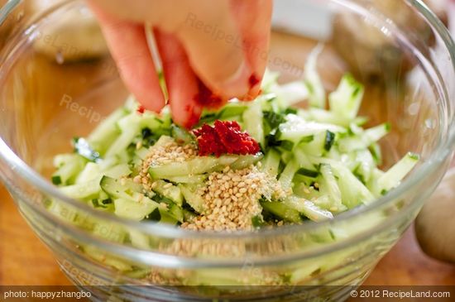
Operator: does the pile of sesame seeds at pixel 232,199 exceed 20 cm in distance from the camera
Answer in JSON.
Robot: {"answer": true}
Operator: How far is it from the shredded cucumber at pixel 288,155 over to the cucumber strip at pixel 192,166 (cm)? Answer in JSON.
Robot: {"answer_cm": 4.5}
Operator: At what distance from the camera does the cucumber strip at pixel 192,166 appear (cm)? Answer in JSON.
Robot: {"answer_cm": 37.6}
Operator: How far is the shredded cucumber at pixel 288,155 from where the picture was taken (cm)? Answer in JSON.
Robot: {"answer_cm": 39.8}
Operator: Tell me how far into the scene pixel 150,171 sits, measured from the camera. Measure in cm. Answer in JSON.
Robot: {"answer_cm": 37.8}
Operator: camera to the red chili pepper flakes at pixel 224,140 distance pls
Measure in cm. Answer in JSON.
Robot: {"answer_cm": 37.8}
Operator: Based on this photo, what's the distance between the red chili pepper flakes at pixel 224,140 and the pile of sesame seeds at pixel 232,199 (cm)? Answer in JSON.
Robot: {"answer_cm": 2.6}
